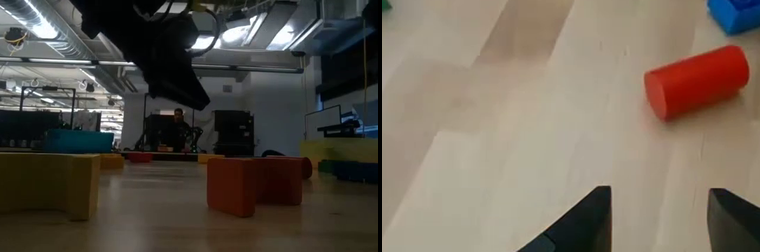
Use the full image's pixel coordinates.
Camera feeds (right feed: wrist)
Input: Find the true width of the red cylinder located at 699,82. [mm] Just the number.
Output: 33
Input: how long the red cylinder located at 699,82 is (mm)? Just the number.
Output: 65
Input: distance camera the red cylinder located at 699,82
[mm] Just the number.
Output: 225
